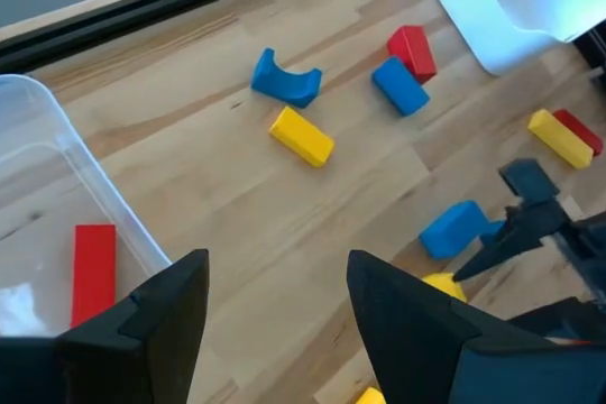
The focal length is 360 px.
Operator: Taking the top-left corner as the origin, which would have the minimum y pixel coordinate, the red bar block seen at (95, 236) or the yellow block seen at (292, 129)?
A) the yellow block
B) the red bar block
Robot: A
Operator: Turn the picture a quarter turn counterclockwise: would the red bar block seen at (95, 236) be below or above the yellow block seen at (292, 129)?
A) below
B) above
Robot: A
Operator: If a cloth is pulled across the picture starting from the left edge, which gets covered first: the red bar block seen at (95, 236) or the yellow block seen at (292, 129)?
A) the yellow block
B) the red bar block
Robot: B
